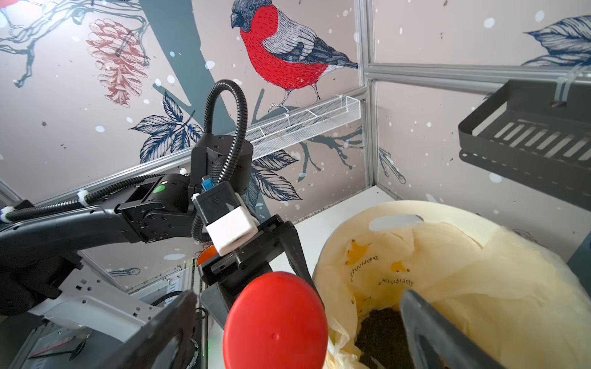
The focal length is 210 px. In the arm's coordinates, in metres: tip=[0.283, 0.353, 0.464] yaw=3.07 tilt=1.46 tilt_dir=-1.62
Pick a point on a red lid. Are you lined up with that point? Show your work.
Red lid: pixel (275, 332)
Going straight down, the gripper lands at: (314, 351)
Offset right in the image ≈ -0.022 m
Offset up in the image ≈ 0.006 m
Image right, in the arm's axes = (cos(yaw), sin(yaw)) = (cos(3.07), sin(3.07)) = (-0.997, 0.072)
Image up, in the arm's axes = (-sin(yaw), cos(yaw)) = (-0.072, -0.997)
Move = offset right × image right + offset up × image up = -0.022 × (-0.997, 0.072) + 0.006 × (-0.072, -0.997) = (0.022, -0.008) m
Target = tip + move = (0.283, 0.353) + (0.022, -0.008) = (0.305, 0.345) m
Distance to move = √(0.022² + (-0.008)²) = 0.023 m
Lined up (within 0.02 m)? 0.023 ≥ 0.02, so no
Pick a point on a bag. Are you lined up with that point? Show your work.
Bag: pixel (499, 285)
Going straight down, the gripper lands at: (314, 351)
Offset right in the image ≈ 0.225 m
Offset up in the image ≈ 0.106 m
Image right, in the arm's axes = (cos(yaw), sin(yaw)) = (cos(3.07), sin(3.07)) = (-0.997, 0.072)
Image up, in the arm's axes = (-sin(yaw), cos(yaw)) = (-0.072, -0.997)
Move = offset right × image right + offset up × image up = 0.225 × (-0.997, 0.072) + 0.106 × (-0.072, -0.997) = (-0.232, -0.089) m
Target = tip + move = (0.283, 0.353) + (-0.232, -0.089) = (0.051, 0.264) m
Distance to move = √((-0.232)² + (-0.089)²) = 0.248 m
Lined up (within 0.02 m)? 0.248 ≥ 0.02, so no
